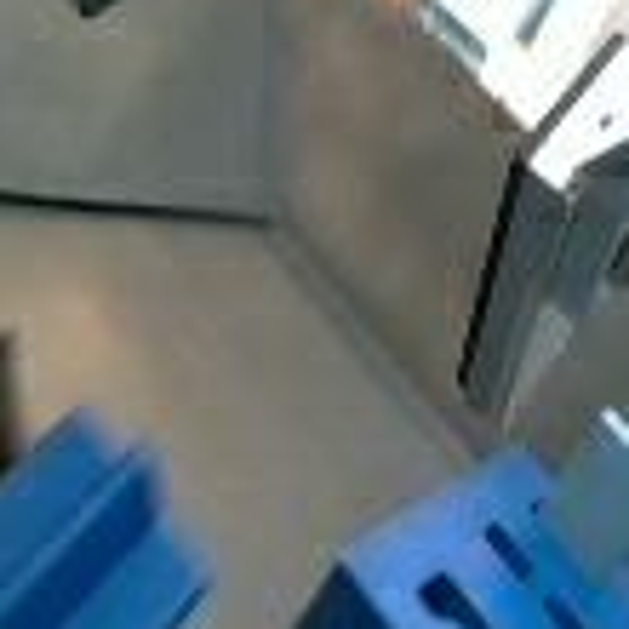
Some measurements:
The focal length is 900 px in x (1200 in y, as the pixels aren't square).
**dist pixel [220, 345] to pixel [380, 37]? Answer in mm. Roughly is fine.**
About 246mm

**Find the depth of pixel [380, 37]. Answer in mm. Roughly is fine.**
About 637mm

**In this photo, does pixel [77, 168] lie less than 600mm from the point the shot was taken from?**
Yep

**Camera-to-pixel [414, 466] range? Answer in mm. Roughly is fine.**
About 534mm

